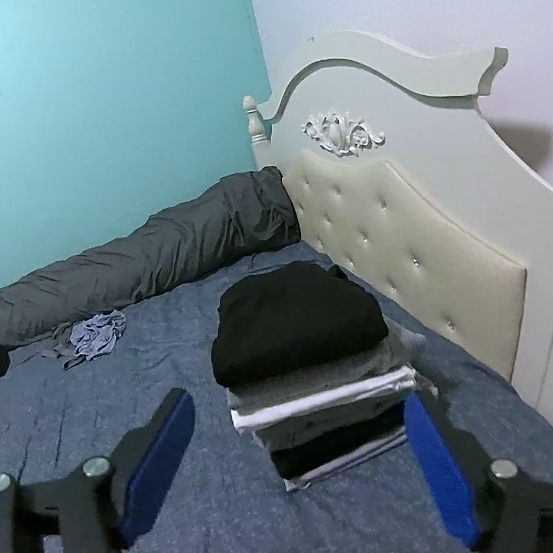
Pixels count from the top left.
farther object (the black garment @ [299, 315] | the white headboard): white headboard
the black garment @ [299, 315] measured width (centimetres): 20.0
